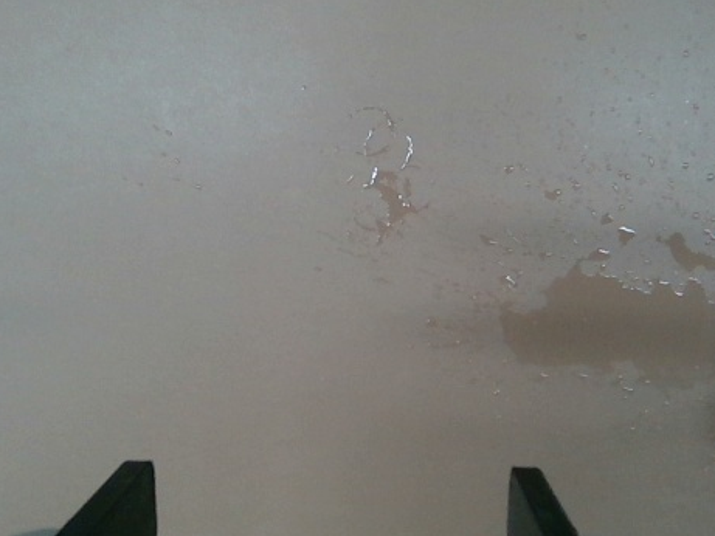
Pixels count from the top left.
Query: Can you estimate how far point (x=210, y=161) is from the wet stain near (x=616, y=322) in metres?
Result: ~0.428 m
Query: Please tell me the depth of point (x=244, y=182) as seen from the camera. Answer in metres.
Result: ~0.574 m
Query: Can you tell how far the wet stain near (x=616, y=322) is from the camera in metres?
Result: ~0.595 m
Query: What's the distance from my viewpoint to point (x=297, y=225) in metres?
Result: ~0.581 m
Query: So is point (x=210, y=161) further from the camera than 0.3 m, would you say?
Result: yes
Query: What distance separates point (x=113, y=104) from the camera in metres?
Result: ~0.562 m
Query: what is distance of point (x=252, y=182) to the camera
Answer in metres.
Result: ~0.574 m
